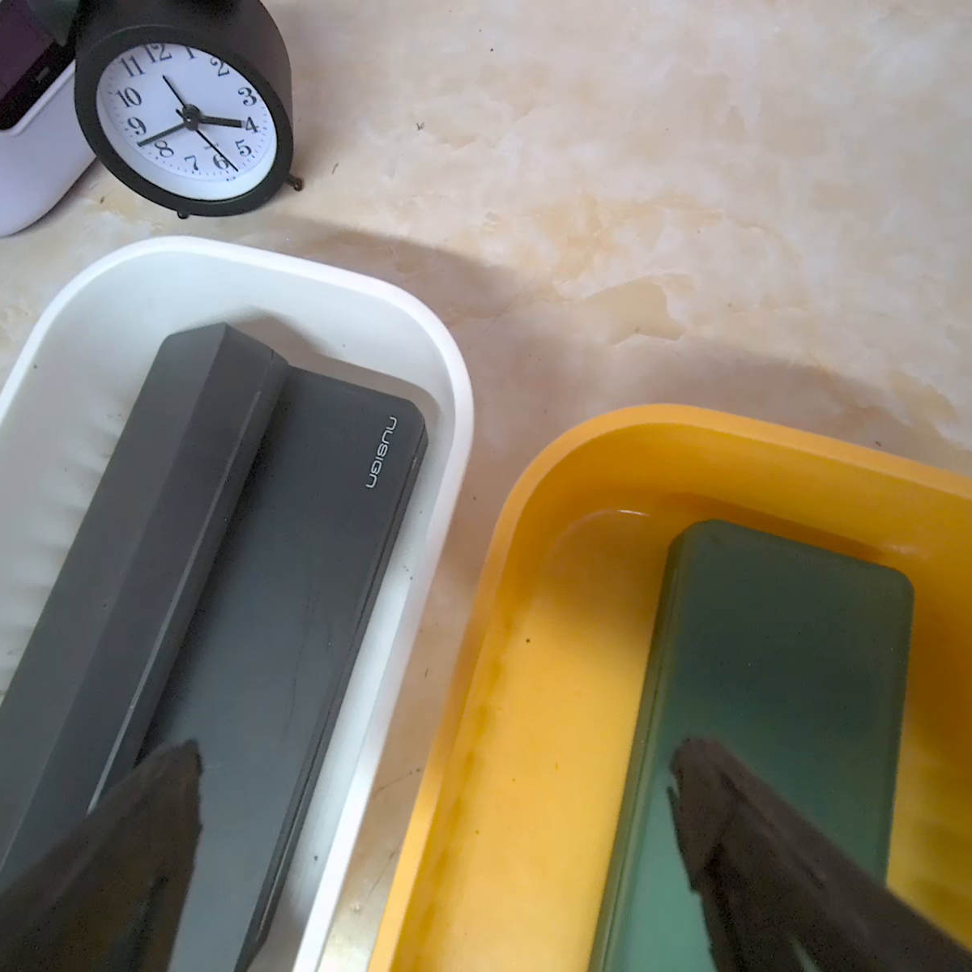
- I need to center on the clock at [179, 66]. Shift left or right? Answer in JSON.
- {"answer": "left"}
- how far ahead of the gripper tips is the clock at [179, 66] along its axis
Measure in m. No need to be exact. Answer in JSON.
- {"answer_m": 0.20}
